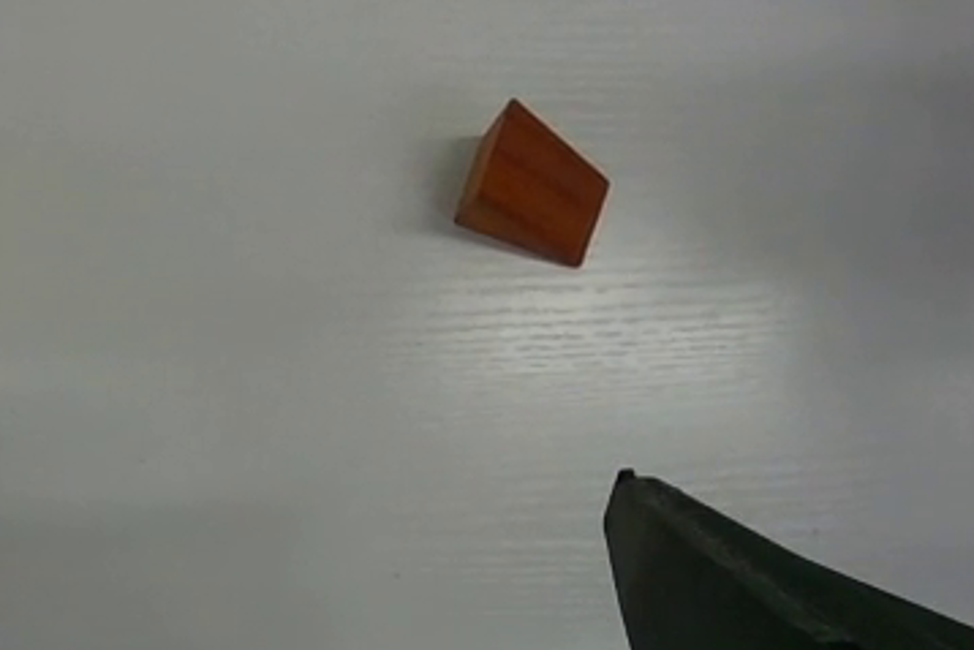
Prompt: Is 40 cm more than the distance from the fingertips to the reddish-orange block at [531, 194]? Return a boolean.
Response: True

